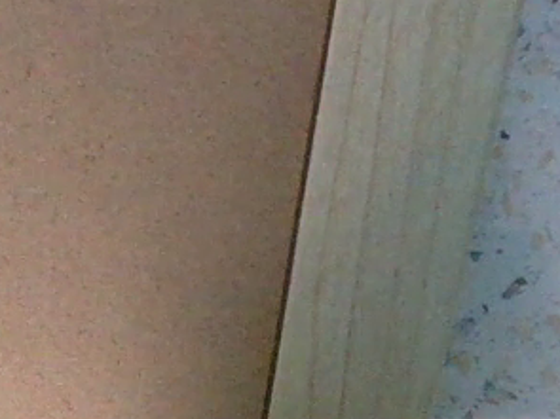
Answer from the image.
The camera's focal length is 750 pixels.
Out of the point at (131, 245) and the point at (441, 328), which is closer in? The point at (441, 328) sits closer.
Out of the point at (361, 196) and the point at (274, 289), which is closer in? The point at (361, 196) sits closer.
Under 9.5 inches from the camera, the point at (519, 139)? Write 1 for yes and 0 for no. 1
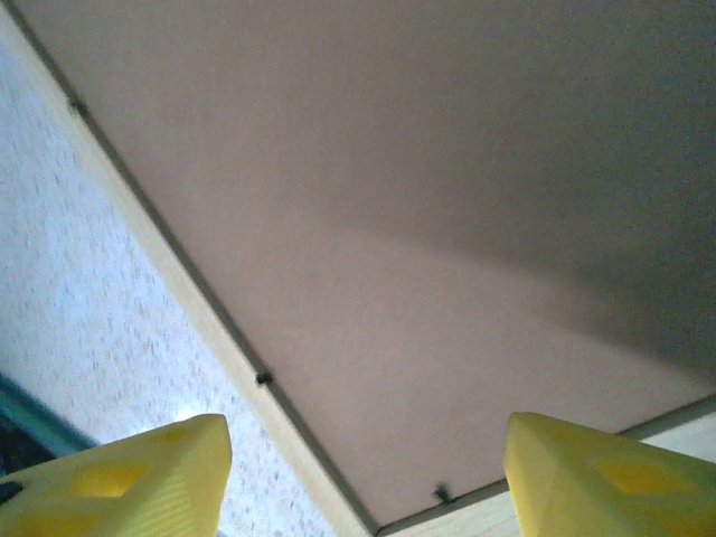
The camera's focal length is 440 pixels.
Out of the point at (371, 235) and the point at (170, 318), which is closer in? The point at (371, 235) sits closer.
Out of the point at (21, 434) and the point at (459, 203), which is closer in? The point at (459, 203) sits closer.
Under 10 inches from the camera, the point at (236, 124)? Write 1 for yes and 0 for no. 1
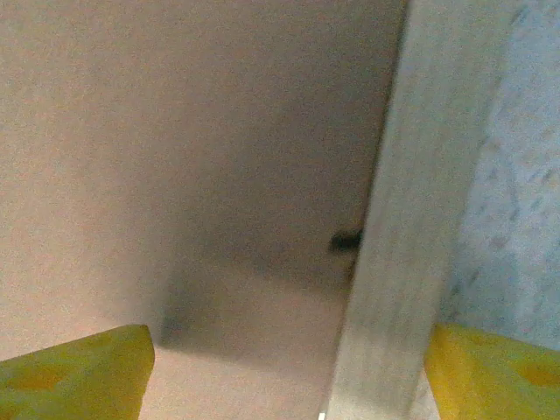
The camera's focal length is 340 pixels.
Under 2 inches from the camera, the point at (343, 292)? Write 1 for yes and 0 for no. 0
